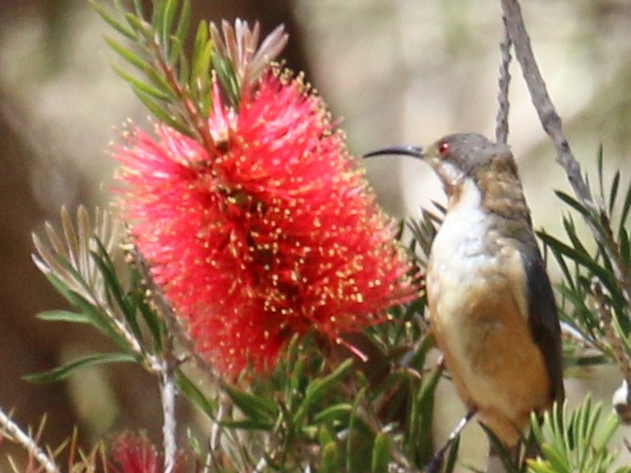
* **estimated depth of the red bottlebrush flower at pixel (260, 228):** 61 centimetres
* **pixel (599, 430)-pixel (370, 285) closer to camera:** pixel (599, 430)
* **depth reading for pixel (500, 312):** 89 centimetres
* **pixel (481, 266) depth from viewpoint:** 88 centimetres
* **straight-line distance the red bottlebrush flower at pixel (260, 228) to pixel (500, 312):** 29 centimetres
* **dist pixel (370, 285) to pixel (599, 430):** 11 centimetres
